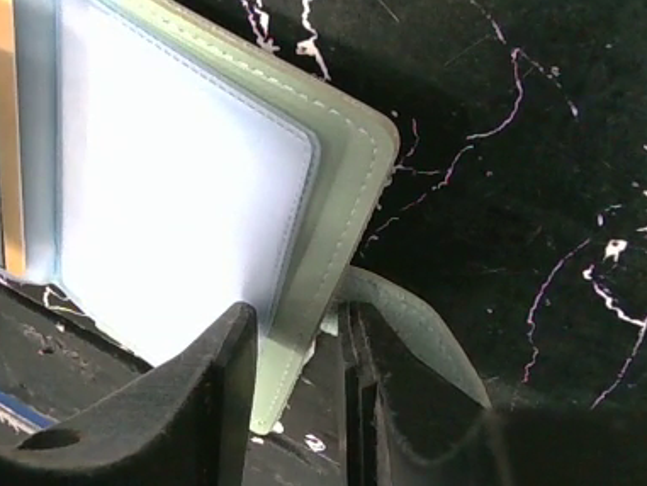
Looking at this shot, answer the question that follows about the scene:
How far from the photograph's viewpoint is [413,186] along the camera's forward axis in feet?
0.418

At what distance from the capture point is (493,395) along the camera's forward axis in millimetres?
150

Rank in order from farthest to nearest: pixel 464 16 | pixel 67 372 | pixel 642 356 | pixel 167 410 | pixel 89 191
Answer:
pixel 67 372 → pixel 89 191 → pixel 642 356 → pixel 464 16 → pixel 167 410

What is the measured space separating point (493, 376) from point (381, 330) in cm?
4.0

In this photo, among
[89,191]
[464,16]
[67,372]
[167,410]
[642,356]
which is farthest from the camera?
[67,372]

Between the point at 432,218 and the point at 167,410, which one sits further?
the point at 432,218

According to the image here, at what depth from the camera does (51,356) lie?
0.233m

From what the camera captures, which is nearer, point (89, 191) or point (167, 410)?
point (167, 410)

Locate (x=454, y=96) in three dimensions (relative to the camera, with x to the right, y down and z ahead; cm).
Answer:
(2.2, -2.5, 11.4)

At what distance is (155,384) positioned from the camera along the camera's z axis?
0.093 meters

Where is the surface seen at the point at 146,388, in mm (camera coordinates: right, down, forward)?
(-24, 20, 93)

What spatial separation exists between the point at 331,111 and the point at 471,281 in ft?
0.147

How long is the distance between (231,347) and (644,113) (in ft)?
0.247

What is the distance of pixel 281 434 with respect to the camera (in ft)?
0.639

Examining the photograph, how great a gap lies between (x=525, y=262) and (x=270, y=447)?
0.371 ft

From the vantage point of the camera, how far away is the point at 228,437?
10.2 centimetres

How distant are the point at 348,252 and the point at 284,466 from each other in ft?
0.341

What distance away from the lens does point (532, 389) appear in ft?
0.472

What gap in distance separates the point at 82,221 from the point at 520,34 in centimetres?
11.2

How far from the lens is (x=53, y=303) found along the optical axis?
207 millimetres

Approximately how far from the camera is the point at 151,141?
5.45 inches

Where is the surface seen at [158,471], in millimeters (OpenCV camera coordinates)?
(-14, 20, 59)

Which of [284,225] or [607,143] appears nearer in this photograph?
[607,143]
